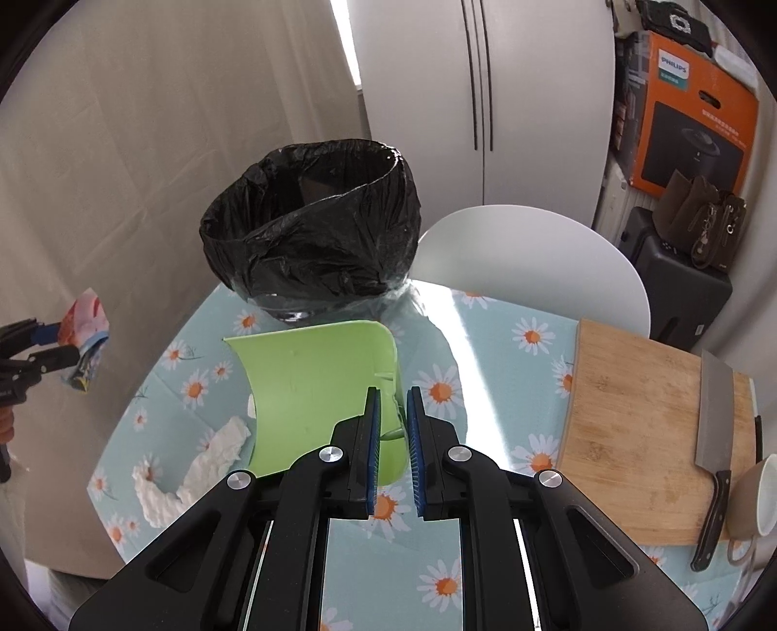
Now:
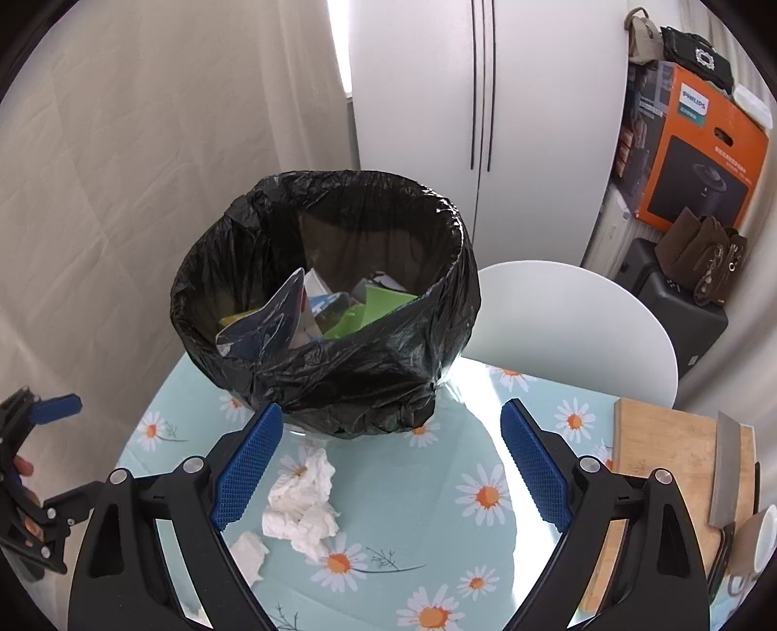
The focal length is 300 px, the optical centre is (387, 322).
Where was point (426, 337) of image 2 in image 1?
[357, 225]
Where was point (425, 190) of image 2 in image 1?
[382, 146]
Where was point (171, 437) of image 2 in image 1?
[190, 356]
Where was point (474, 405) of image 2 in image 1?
[436, 318]
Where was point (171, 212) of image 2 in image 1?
[201, 190]
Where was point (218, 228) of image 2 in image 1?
[237, 184]
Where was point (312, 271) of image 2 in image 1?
hidden
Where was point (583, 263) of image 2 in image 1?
hidden
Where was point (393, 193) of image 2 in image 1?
[364, 153]
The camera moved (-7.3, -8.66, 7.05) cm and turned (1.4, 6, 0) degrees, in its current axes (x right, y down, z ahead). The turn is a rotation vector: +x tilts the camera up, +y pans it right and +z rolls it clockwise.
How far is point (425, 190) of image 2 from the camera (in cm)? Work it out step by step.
Same point in image 1: (382, 146)
Lens distortion: too large to triangulate
Estimated depth ≈ 24.7 cm
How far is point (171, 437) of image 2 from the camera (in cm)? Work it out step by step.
Same point in image 1: (190, 356)
Lens distortion: too large to triangulate
Estimated depth ≈ 29.4 cm
